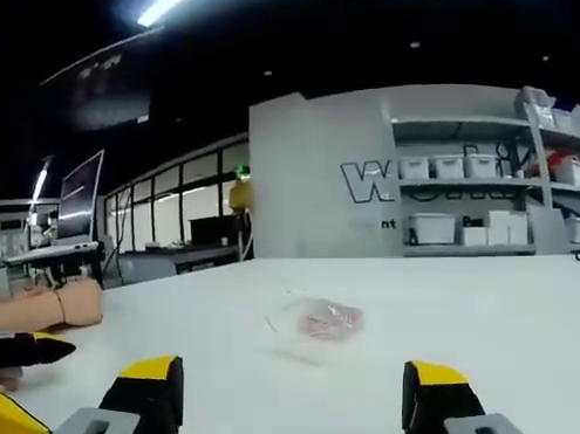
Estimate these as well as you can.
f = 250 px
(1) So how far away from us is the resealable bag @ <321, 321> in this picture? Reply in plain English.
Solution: The resealable bag @ <321, 321> appears at a camera distance of 281 mm.
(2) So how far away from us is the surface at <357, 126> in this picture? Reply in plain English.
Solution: The surface at <357, 126> appears at a camera distance of 2674 mm.
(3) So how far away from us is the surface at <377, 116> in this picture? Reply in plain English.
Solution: The surface at <377, 116> appears at a camera distance of 2590 mm.
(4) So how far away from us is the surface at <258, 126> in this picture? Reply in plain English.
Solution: The surface at <258, 126> appears at a camera distance of 3011 mm.
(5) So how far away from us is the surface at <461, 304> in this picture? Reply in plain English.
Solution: The surface at <461, 304> appears at a camera distance of 317 mm.
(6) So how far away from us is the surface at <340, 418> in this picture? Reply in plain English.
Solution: The surface at <340, 418> appears at a camera distance of 124 mm.
